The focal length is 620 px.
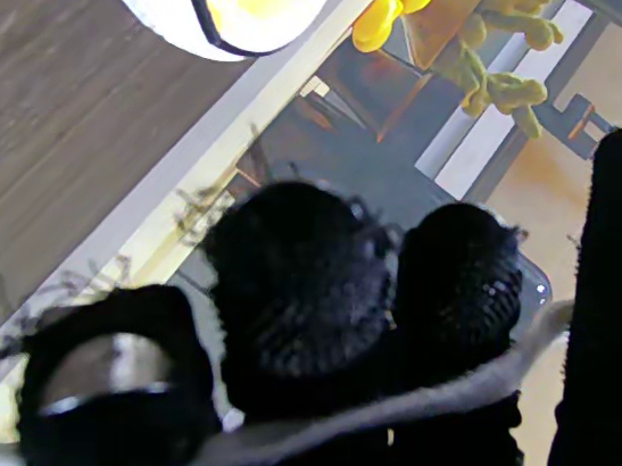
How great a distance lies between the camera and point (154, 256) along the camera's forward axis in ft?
1.404

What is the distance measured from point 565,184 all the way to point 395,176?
137mm

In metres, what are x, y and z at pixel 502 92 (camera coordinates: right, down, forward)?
(0.152, -0.111, 0.476)

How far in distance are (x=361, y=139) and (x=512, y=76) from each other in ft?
0.441

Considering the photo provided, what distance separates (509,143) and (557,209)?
0.209 feet

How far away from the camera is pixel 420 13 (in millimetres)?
477

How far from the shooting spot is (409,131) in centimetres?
46.9

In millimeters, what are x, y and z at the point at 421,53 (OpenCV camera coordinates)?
(87, -140, 475)

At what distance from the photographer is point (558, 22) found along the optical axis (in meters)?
0.489

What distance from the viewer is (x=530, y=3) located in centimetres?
48.8

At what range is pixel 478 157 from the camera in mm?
470

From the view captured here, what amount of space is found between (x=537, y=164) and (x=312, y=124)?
7.03 inches

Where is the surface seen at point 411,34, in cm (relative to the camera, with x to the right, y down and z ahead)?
(7.9, -15.5, 47.5)

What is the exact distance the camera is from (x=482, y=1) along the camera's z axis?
48.3cm

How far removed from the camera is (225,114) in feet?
1.456

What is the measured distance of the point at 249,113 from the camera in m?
0.449
